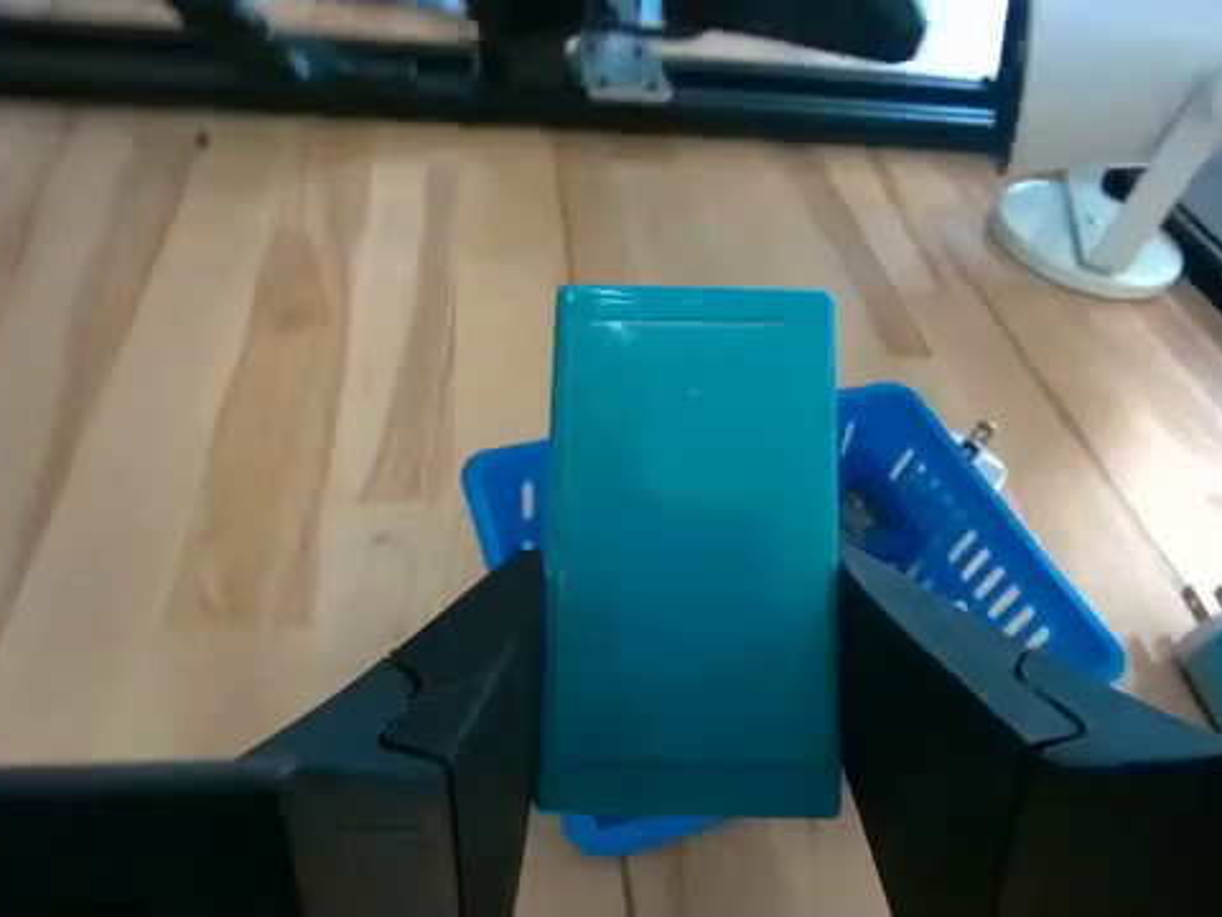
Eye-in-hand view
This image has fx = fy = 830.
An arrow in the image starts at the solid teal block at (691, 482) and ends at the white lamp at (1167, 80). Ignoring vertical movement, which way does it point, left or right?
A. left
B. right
B

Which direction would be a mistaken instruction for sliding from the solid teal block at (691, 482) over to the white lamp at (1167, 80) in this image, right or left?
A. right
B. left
B

